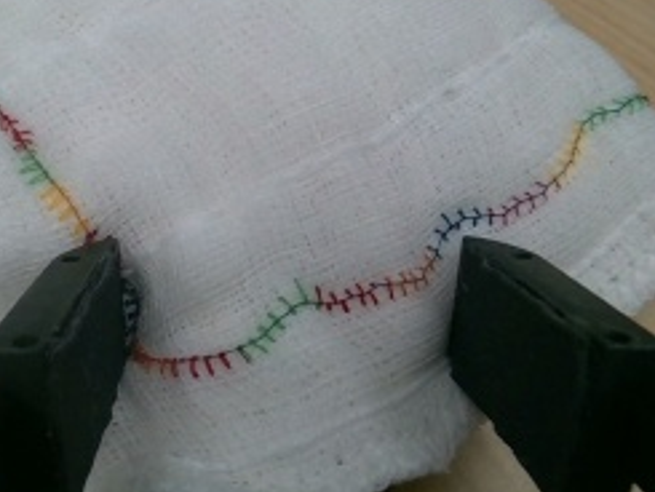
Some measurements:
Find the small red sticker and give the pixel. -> I'd need a view that shows the small red sticker, and this one doesn't.
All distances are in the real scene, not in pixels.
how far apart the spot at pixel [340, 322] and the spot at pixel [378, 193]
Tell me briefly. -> I get 2.2 centimeters.
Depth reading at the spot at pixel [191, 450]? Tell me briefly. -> 8.2 centimeters from the camera.
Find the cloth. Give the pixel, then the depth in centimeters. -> [236, 118], 9.4 centimeters
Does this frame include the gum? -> no
